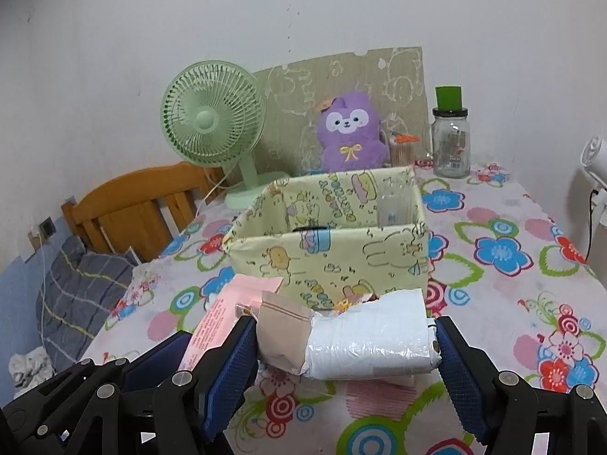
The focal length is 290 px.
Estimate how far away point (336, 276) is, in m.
0.267
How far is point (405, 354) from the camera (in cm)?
10.0
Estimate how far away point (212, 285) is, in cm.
37.1
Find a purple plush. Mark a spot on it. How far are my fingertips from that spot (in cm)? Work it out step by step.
Where the fingertips would meet: pixel (347, 325), depth ≈ 12.9 cm
Purple plush: pixel (348, 133), depth ≈ 54.9 cm
Forward = object depth - fingertip depth = 54.9 - 12.9 = 42.0 cm
Right of the fingertips ≈ 0.5 cm
Down from the fingertips ≈ -26.7 cm
Distance = √(forward² + right² + down²) = √(42.0² + 0.5² + (-26.7)²) = 49.8 cm
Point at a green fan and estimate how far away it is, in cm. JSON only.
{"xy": [212, 114], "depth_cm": 43.0}
